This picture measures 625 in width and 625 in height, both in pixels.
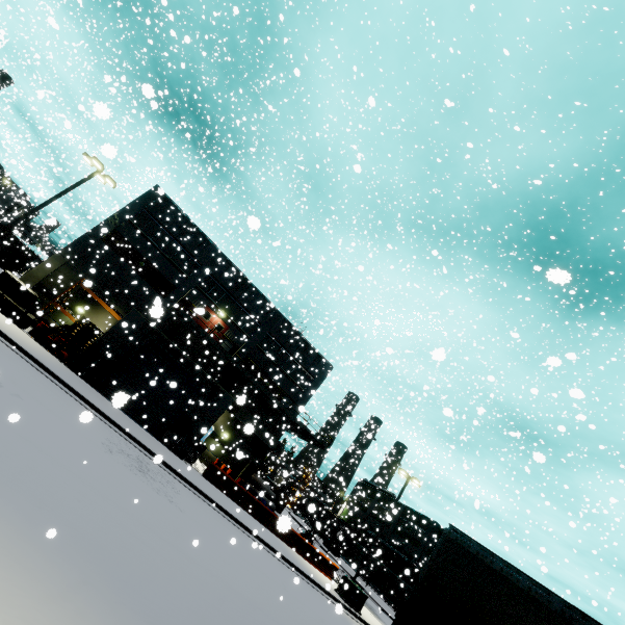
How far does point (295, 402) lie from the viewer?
33.7 meters

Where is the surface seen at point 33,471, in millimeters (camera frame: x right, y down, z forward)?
(-6092, 3482, 7185)

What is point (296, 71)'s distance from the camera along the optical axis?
7.65 m

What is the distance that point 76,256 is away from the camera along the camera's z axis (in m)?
25.2

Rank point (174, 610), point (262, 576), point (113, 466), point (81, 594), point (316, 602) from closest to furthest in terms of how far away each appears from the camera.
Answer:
point (81, 594)
point (174, 610)
point (113, 466)
point (262, 576)
point (316, 602)

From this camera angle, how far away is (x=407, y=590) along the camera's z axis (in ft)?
131

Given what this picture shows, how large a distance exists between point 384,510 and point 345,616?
194 ft

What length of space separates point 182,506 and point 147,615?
8.25m

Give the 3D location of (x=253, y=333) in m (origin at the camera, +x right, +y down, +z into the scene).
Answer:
(-5.94, 2.12, 32.97)

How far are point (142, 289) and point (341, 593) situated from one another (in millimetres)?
27320

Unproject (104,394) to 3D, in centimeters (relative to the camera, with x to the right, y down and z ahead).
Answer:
(-1278, 507, 2026)

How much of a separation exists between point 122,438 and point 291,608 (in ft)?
33.8

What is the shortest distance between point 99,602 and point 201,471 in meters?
21.0

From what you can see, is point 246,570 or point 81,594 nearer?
point 81,594

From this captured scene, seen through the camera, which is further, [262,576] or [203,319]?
[203,319]

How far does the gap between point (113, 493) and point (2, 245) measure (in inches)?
1239

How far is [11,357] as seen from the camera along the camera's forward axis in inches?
536

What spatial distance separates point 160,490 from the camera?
13.1 metres

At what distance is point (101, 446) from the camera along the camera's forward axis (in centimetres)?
1225

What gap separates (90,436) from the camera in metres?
12.4

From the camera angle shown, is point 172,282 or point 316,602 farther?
point 172,282

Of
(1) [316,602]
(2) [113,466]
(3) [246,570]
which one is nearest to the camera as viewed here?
(2) [113,466]

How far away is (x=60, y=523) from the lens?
629cm
